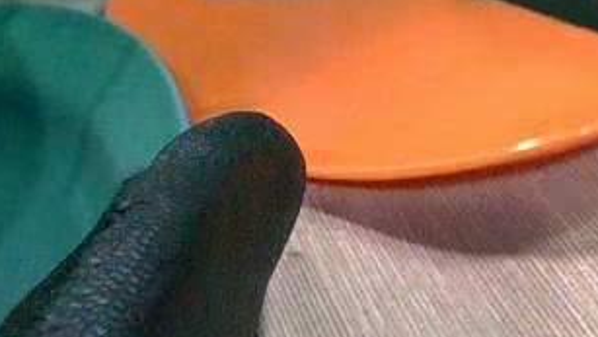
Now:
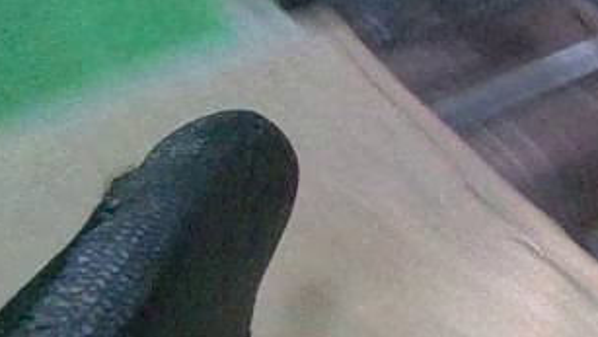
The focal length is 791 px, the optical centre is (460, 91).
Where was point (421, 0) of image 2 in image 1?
out of view
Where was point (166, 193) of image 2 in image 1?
on the gripper
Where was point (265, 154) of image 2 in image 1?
on the gripper
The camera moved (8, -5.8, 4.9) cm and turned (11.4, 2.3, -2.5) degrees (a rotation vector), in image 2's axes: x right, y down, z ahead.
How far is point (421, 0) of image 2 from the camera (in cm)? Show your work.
Match in image 1: out of view, so can't triangulate
Estimated depth ≈ 82.4 cm
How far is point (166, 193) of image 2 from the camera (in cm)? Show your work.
Match in image 1: it moves with the camera, so can't triangulate
Estimated depth ≈ 7.5 cm
